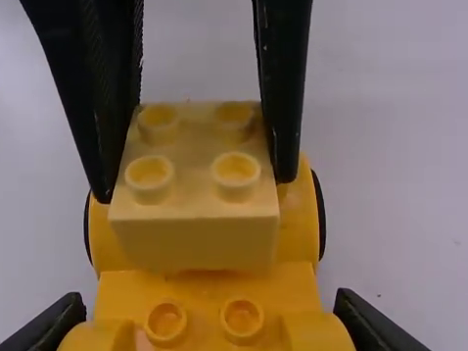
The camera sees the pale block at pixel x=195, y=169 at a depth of 8.2 cm.
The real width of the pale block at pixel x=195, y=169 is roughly 3.3 cm.
